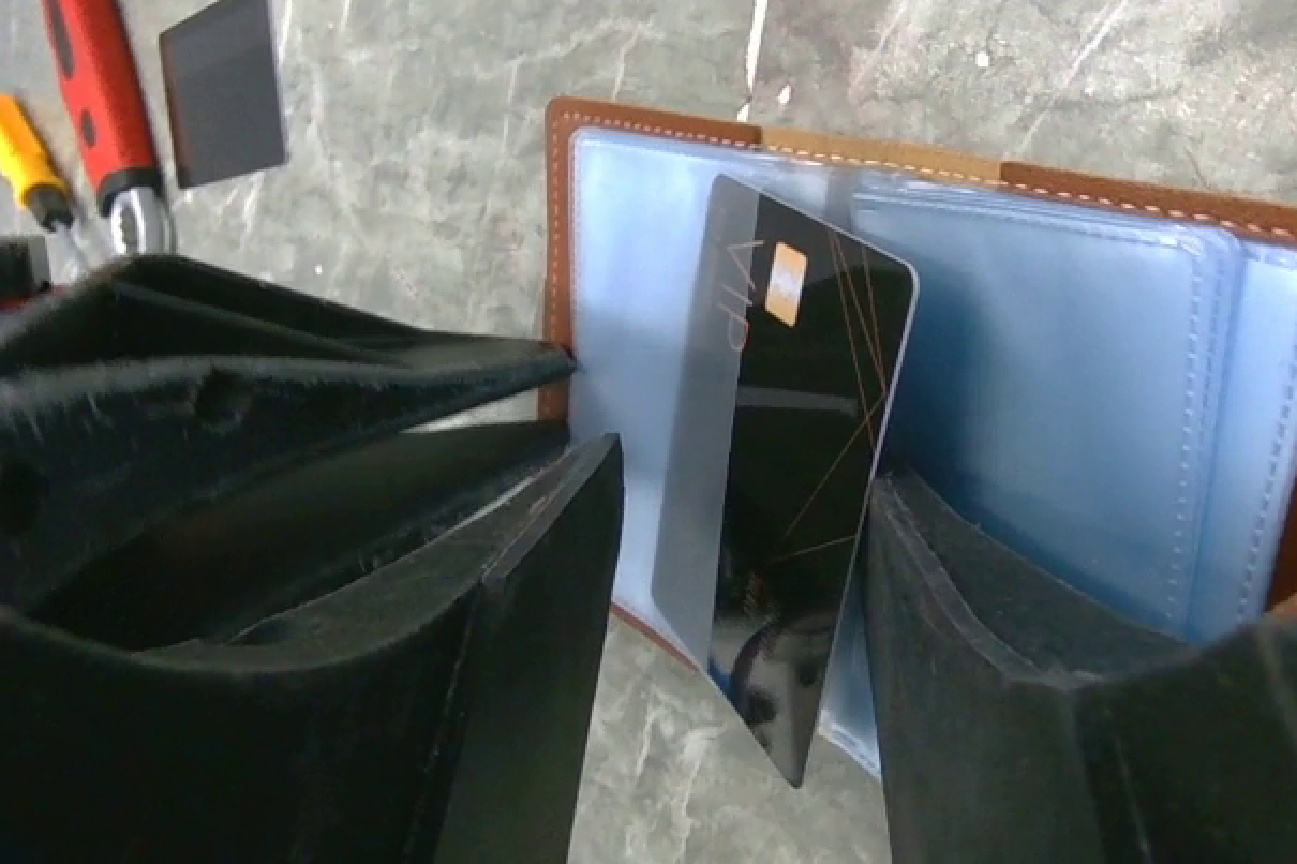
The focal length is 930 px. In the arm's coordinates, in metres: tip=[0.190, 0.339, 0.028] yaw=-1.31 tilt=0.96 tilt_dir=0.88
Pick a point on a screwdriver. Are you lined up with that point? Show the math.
Screwdriver: pixel (101, 91)
Going straight down, the gripper lands at: (742, 459)
Error right in the picture ≈ -0.302 m
Error up in the picture ≈ 0.084 m
Picture right, in the arm's axes = (cos(yaw), sin(yaw)) = (cos(-1.31), sin(-1.31)) = (0.258, -0.966)
Picture up, in the arm's axes = (-sin(yaw), cos(yaw)) = (0.966, 0.258)
Move = error right × picture right + error up × picture up = -0.302 × (0.258, -0.966) + 0.084 × (0.966, 0.258) = (0.003, 0.313) m
New position = tip + move = (0.190, 0.339) + (0.003, 0.313) = (0.193, 0.652) m
Distance to move = √(0.003² + 0.313²) = 0.313 m
Lined up (within 0.02 m)? 0.313 ≥ 0.02, so no
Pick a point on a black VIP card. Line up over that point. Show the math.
Black VIP card: pixel (813, 294)
Going straight down, the gripper lands at: (742, 459)
Error right in the picture ≈ 0.016 m
Error up in the picture ≈ 0.028 m
Picture right, in the arm's axes = (cos(yaw), sin(yaw)) = (cos(-1.31), sin(-1.31)) = (0.258, -0.966)
Picture up, in the arm's axes = (-sin(yaw), cos(yaw)) = (0.966, 0.258)
Move = error right × picture right + error up × picture up = 0.016 × (0.258, -0.966) + 0.028 × (0.966, 0.258) = (0.031, -0.008) m
New position = tip + move = (0.190, 0.339) + (0.031, -0.008) = (0.221, 0.331) m
Distance to move = √(0.031² + (-0.008)²) = 0.032 m
Lined up to begin with (within 0.02 m)? 0.032 ≥ 0.02, so no
